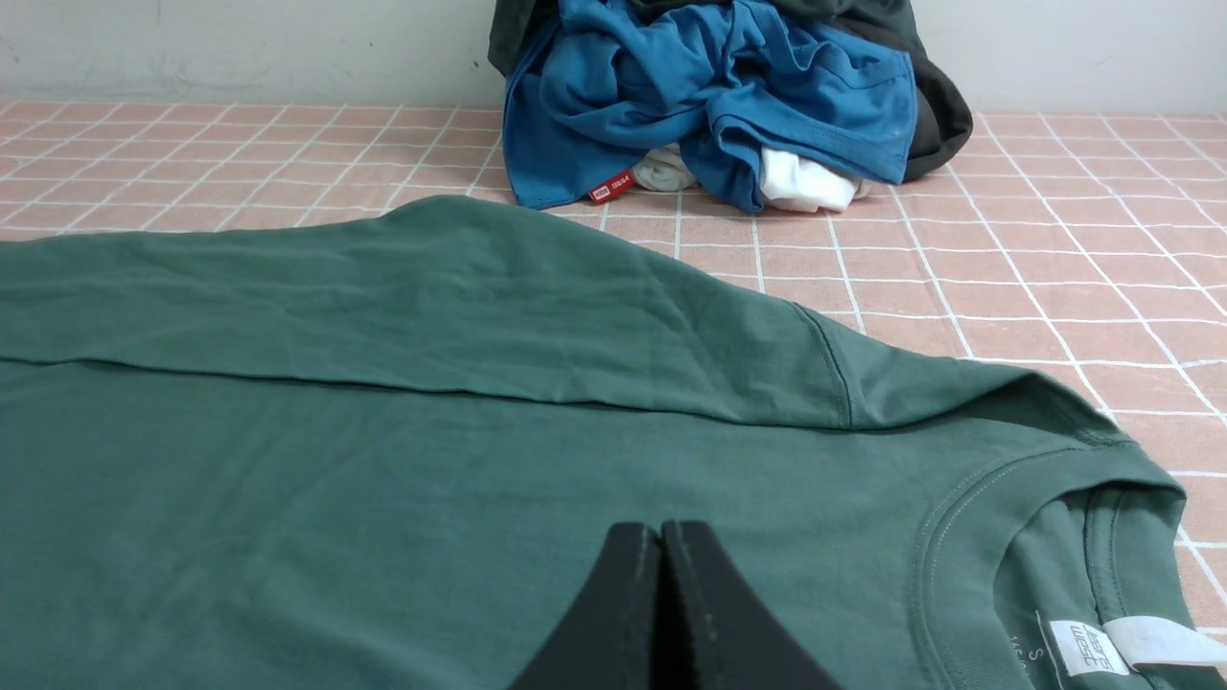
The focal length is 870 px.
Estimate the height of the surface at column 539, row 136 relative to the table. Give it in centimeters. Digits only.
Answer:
4.0
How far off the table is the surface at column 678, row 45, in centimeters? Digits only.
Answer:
10.0
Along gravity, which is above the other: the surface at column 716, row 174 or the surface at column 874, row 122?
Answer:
surface at column 874, row 122
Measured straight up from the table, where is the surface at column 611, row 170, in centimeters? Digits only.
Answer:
2.2
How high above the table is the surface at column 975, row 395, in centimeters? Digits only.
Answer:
1.8
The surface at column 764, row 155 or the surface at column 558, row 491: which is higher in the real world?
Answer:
surface at column 764, row 155
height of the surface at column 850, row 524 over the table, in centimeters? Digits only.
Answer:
0.0
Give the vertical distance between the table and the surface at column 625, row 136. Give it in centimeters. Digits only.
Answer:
4.8
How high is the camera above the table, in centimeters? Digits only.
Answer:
24.4
